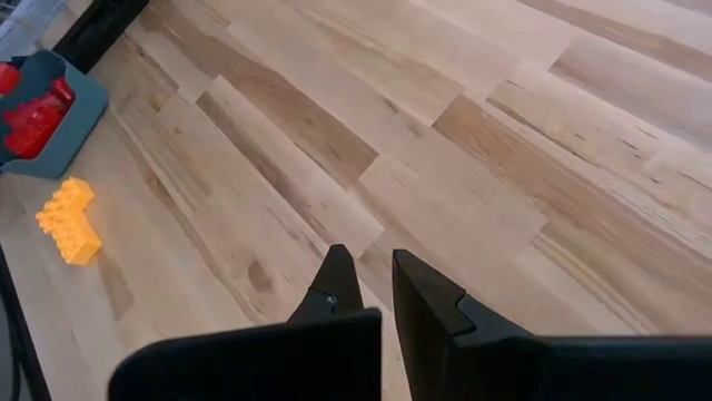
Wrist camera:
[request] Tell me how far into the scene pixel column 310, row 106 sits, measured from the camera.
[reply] 35.6 cm
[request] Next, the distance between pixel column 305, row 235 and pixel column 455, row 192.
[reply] 13.3 cm
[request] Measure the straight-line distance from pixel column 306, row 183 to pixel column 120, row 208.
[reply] 24.0 cm
